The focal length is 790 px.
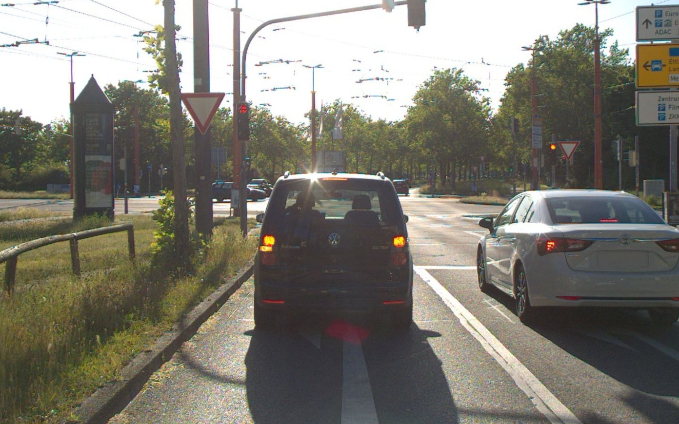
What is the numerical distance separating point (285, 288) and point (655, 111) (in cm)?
1755

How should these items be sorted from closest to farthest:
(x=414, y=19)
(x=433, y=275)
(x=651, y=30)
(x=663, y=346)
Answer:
(x=663, y=346) → (x=433, y=275) → (x=414, y=19) → (x=651, y=30)

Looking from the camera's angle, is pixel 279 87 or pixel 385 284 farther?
pixel 279 87

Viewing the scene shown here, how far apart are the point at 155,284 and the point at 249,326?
1695 millimetres

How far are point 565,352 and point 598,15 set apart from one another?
1862 inches

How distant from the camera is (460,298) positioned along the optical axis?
10679 mm

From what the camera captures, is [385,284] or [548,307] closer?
[385,284]

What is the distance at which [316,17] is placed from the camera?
17.5m

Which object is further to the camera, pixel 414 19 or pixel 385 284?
pixel 414 19

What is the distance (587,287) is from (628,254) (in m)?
0.56

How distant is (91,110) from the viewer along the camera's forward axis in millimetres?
29542

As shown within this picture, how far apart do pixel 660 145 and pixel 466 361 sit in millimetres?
67774

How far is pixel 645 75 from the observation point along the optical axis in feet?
73.2

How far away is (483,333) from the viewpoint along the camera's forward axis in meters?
8.12

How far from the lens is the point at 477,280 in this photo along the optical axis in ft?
42.3

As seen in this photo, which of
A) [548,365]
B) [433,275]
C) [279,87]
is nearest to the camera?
[548,365]

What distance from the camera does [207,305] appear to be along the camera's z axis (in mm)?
9185

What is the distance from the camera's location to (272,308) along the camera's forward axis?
8239mm

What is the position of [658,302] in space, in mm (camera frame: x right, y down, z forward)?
(3270, 882, 8097)

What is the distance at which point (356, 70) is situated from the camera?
122 feet

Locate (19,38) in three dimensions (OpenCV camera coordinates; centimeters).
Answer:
(-847, -438, 2068)

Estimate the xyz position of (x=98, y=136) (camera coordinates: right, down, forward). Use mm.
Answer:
(-9137, -2718, 29803)

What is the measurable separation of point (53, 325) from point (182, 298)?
2.67 metres
